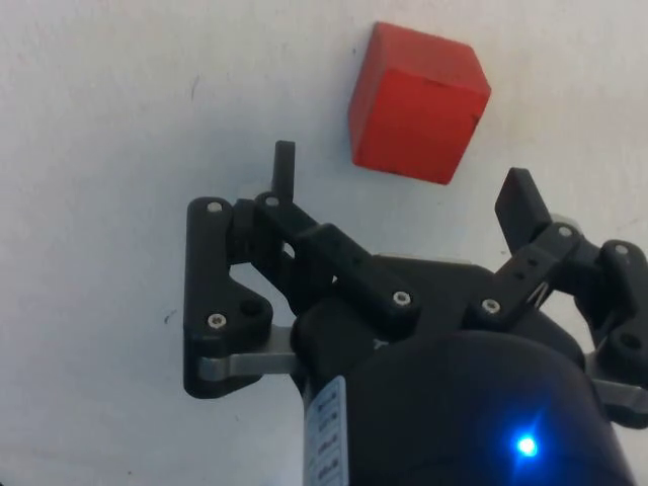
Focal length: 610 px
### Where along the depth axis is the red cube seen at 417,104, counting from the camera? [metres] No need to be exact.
It's roughly 0.26 metres from the lens.

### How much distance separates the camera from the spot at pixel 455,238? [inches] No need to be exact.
It's 15 inches away.

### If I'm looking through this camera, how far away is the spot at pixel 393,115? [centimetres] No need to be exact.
It's roughly 26 centimetres from the lens.

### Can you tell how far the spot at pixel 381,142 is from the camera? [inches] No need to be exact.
11 inches or so.

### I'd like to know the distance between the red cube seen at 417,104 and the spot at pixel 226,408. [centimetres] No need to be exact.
Estimated: 32 centimetres.

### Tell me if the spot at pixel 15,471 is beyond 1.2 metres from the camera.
no

